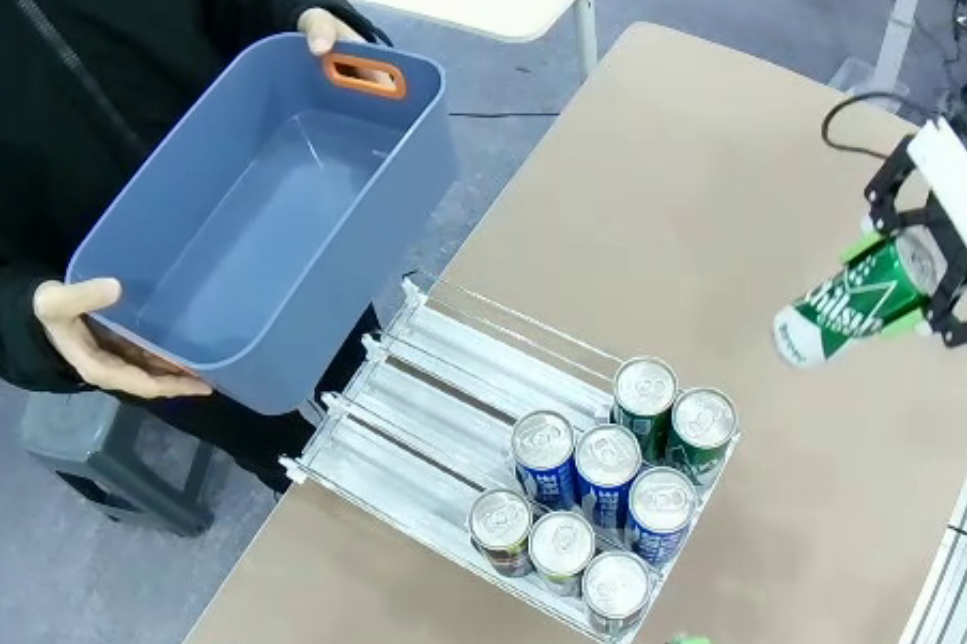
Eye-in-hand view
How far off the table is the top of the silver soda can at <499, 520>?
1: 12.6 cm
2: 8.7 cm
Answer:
1
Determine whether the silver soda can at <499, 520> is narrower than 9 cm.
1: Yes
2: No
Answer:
1
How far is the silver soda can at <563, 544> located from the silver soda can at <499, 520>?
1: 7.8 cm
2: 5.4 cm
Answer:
2
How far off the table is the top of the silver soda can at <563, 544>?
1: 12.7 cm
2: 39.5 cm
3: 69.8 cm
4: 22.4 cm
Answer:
1
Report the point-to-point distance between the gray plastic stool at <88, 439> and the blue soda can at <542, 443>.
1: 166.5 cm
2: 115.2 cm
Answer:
2
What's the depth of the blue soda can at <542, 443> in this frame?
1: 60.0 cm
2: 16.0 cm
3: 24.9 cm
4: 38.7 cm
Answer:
1
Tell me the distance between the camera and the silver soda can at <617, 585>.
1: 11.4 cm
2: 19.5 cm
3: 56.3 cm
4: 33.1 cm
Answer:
3
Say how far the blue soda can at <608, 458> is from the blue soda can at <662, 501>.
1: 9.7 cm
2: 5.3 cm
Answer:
2
